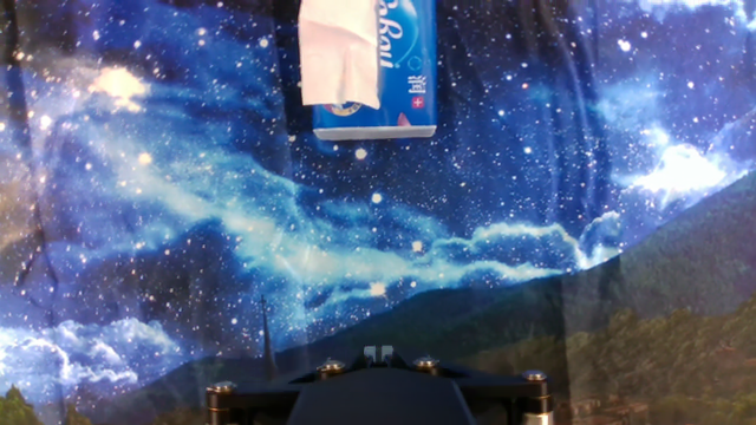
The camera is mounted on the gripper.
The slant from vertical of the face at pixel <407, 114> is 85°.
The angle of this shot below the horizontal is 89°.
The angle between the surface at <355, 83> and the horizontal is 6°.
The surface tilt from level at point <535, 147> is 0°.
